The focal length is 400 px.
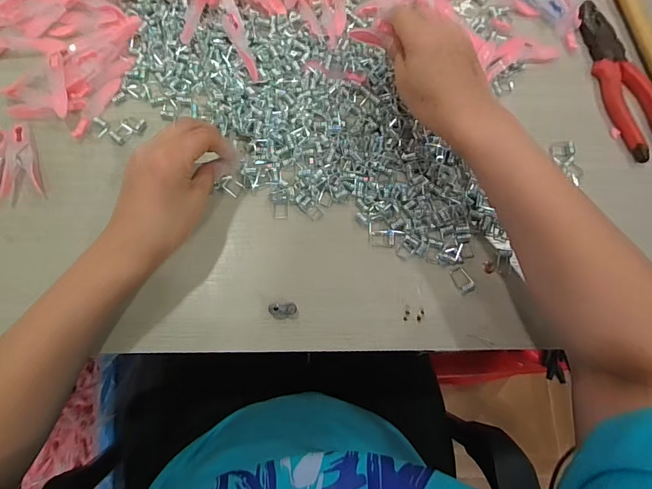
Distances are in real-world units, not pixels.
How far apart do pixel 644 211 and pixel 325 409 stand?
0.390m

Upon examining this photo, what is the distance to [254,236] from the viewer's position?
368mm

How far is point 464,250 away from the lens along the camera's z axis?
0.389 metres

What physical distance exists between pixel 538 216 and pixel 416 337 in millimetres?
140

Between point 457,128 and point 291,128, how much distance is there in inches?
5.99

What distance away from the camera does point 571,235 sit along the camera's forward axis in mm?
295

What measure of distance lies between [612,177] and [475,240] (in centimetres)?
17.9

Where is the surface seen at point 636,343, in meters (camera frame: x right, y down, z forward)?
(0.198, 0.064, 0.279)

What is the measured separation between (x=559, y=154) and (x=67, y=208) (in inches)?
19.02

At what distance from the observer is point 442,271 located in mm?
380

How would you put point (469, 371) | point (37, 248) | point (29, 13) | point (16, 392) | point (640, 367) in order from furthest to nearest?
point (469, 371) > point (29, 13) > point (37, 248) > point (640, 367) > point (16, 392)

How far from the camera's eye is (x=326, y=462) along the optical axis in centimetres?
28.7

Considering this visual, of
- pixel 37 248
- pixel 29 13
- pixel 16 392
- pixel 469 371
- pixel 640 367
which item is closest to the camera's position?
pixel 16 392

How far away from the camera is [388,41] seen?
36.0cm

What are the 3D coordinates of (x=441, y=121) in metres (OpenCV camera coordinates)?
(0.089, -0.097, 0.325)

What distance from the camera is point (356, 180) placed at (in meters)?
0.386

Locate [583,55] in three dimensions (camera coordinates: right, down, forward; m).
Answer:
(0.273, -0.202, 0.458)

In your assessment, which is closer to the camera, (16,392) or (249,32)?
(16,392)

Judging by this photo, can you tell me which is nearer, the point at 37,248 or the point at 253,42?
the point at 37,248

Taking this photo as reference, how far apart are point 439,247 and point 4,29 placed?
0.483 metres

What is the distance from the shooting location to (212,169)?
0.329 meters

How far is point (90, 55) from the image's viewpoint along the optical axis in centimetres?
36.7
